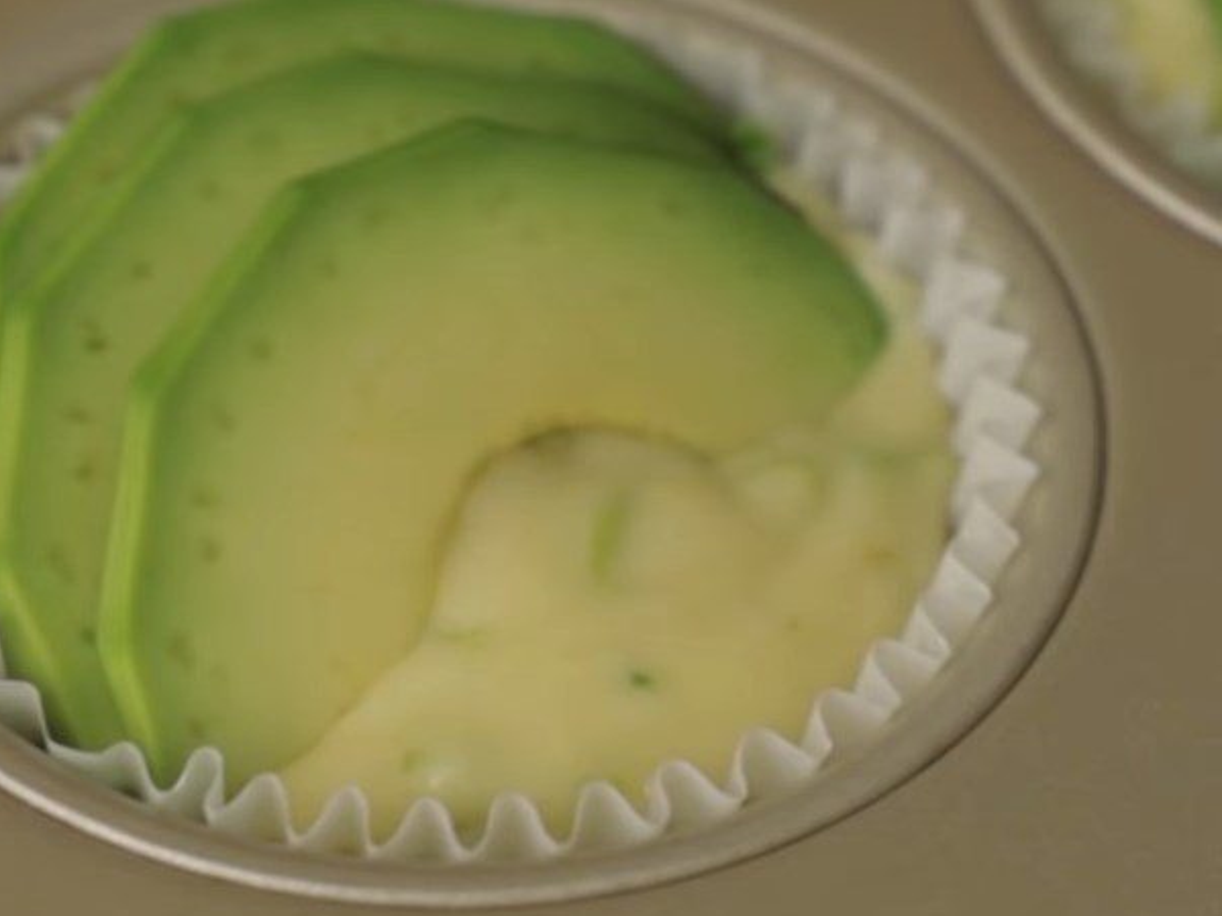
Query: Is the avocado slice @ <425, 398> less than 23cm away from where the picture was taken? Yes or no?
Result: no
Query: please estimate depth for the pale yellow batter @ <606, 592>
Give it in centimeters.
Result: about 28.3cm
Query: Work out how far the white paper cupcake liner @ <515, 819> is from the camera's viewpoint. Give it in centimeters.
Result: about 27.5cm
Query: What's the camera depth reading for the muffin tin cup well @ <429, 863>? Give it in centimeters.
Result: about 27.0cm
Query: Checking: how far is point <682, 525> from my camera right now? Give it in centimeters.
Result: about 28.6cm
Query: Find the depth of point <743, 513>. Give it in centimeters.
Result: about 28.8cm
Query: Given 50cm, is point <260, 82> nearer the camera than that? Yes or no?
Result: yes
Query: I'd like the distance from the camera to point <425, 702>. Give it in centimeters.
Result: about 28.0cm
